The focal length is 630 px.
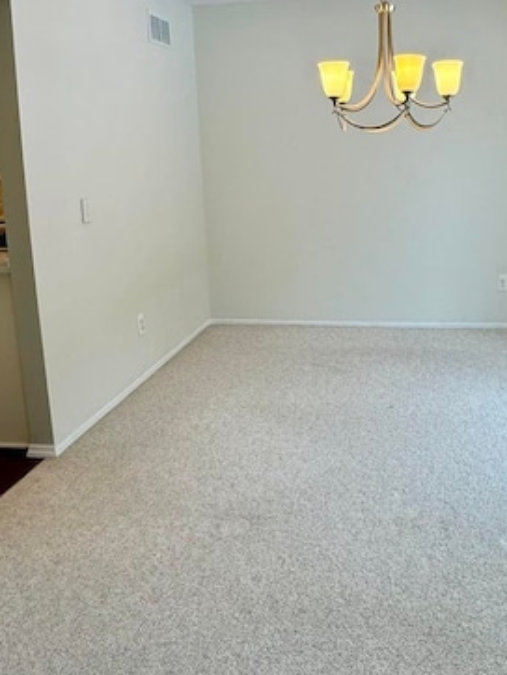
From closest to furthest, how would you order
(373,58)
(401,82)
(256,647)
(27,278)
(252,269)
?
(256,647) → (401,82) → (27,278) → (373,58) → (252,269)

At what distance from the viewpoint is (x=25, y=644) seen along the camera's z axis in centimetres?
221

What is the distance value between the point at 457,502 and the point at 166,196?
279 centimetres

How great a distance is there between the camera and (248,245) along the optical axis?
16.4ft

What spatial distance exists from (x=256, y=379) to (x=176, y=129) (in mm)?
1878

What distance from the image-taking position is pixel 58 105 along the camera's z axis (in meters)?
3.08

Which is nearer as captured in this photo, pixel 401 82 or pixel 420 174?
pixel 401 82

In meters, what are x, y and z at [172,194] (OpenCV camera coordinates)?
(-0.55, -1.06, 4.44)

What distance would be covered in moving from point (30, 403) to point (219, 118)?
2587mm

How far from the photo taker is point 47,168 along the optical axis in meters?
3.05

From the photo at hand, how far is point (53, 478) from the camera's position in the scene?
316 cm

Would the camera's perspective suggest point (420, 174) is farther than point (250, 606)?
Yes

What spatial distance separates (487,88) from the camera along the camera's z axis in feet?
13.5

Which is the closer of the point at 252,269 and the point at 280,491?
the point at 280,491

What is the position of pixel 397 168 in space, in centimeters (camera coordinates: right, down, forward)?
(110, -130, 448)

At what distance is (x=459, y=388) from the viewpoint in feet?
12.1

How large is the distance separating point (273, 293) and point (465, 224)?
1614 millimetres

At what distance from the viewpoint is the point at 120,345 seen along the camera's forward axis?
3903 millimetres

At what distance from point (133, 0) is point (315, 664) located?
11.8 feet

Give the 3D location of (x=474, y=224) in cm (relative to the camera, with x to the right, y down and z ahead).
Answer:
(168, -87, 447)

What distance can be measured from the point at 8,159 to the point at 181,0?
226cm

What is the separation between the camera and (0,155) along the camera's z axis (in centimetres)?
293

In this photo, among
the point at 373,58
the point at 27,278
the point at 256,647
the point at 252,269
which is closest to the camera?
the point at 256,647
